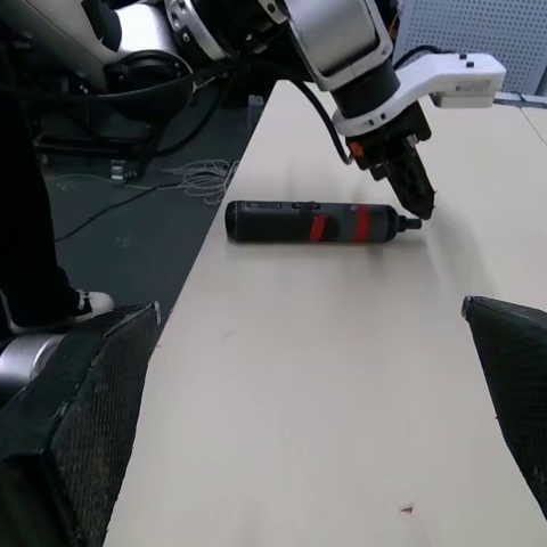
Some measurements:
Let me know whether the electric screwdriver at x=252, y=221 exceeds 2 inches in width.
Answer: No.
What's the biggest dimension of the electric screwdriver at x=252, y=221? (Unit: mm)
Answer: Approx. 176 millimeters.
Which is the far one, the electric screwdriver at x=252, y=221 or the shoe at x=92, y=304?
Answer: The shoe.
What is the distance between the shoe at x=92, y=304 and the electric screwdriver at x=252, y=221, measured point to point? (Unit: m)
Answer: Approx. 0.953 meters.
